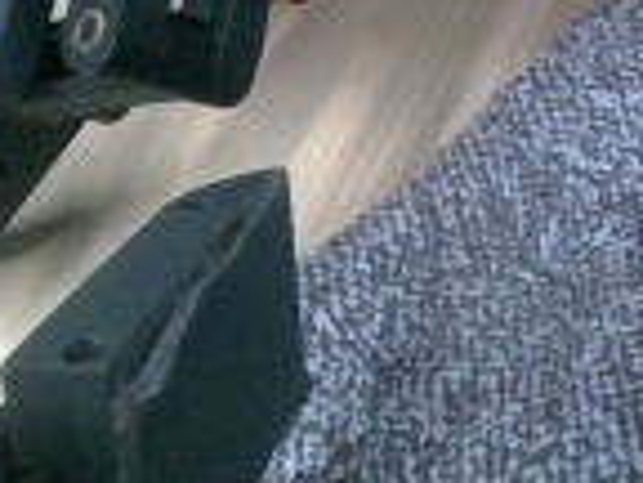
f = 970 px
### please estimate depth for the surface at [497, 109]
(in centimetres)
That's 14.8 centimetres.

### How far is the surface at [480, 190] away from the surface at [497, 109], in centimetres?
It comes to 1.5 centimetres.

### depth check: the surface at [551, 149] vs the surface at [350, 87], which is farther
The surface at [350, 87] is the farther one.

